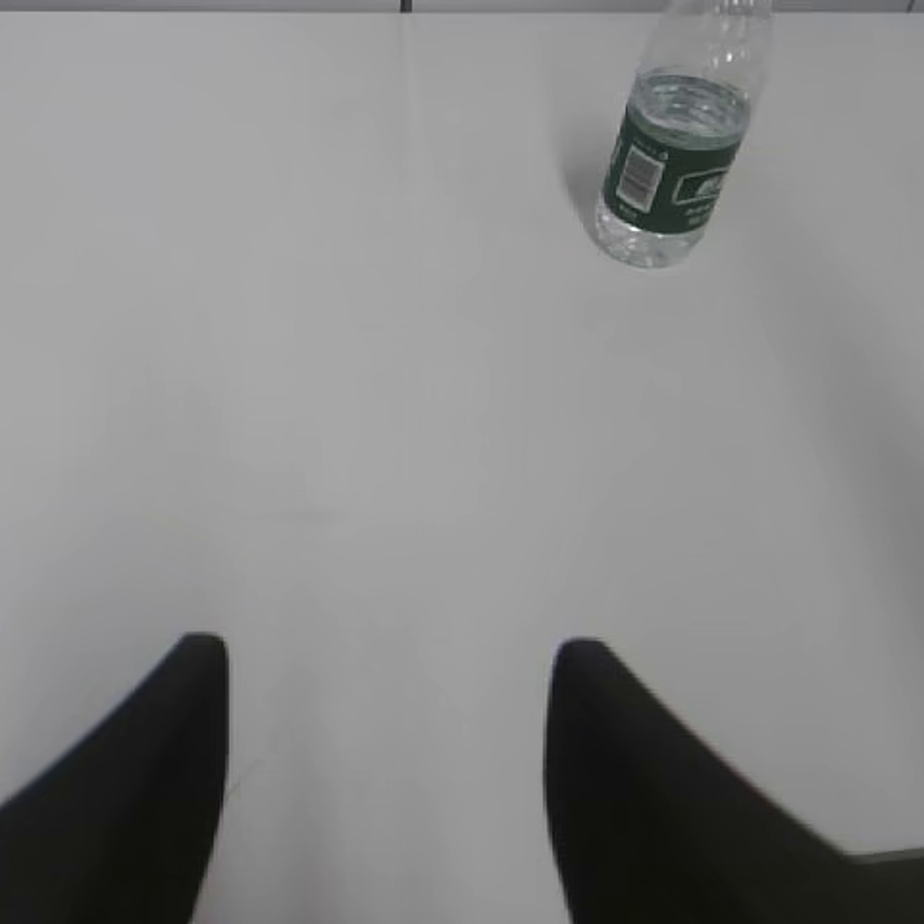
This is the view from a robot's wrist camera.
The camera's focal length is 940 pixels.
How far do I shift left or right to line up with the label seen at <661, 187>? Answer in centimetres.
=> 13.3 cm right.
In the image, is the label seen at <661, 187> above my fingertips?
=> Yes.
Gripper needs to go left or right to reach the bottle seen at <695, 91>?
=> Right.
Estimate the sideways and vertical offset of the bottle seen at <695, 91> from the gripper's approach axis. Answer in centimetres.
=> 14.2 cm right, 6.1 cm up.
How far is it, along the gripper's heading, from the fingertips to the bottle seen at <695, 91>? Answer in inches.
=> 14.6 in.
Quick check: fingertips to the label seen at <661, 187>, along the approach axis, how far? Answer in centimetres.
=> 38.1 cm.
